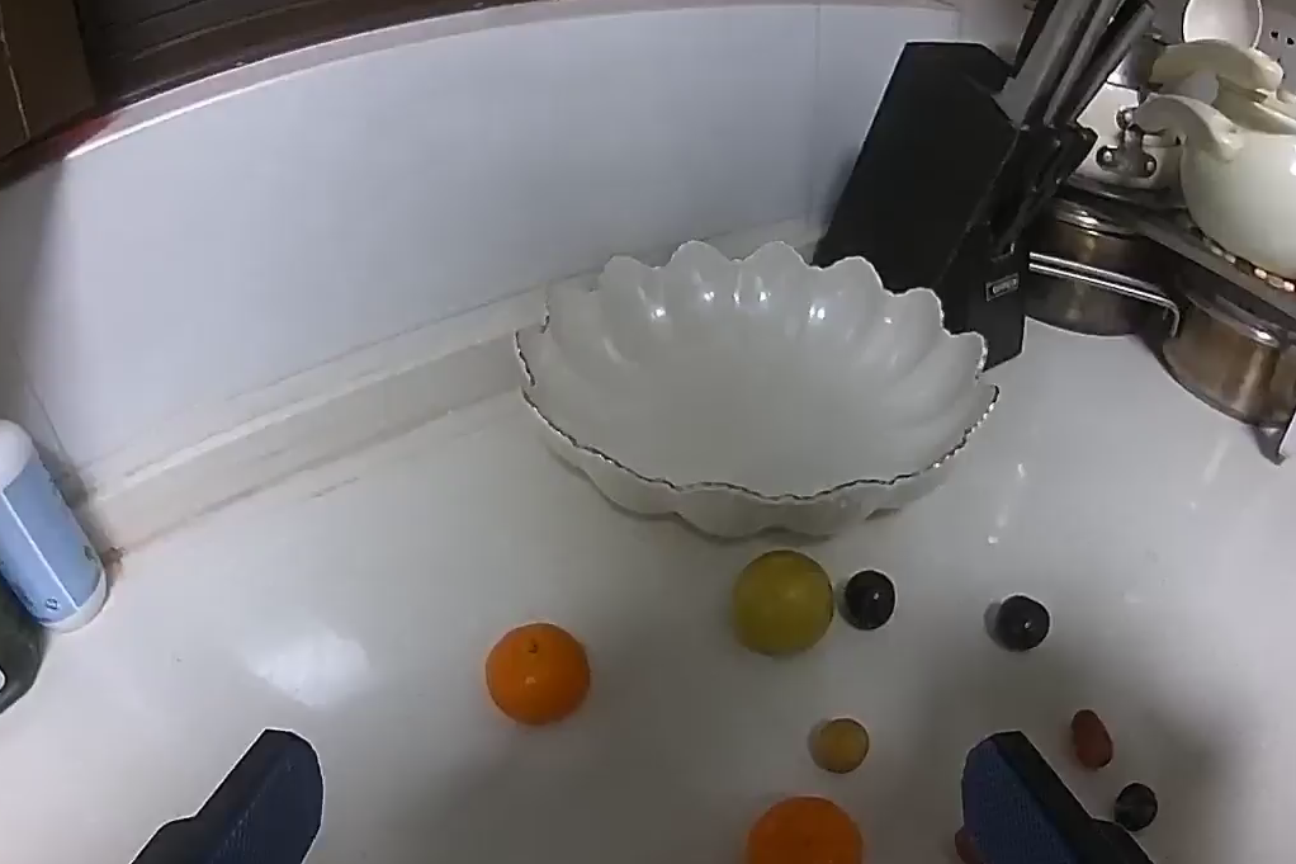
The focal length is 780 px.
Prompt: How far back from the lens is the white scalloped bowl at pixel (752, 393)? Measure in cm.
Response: ~51.4 cm

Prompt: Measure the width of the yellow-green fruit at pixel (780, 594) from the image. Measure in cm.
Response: ~4.6 cm

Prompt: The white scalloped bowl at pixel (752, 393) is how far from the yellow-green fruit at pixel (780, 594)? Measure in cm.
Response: ~20.4 cm

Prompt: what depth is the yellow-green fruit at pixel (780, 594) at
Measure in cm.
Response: ~34.8 cm

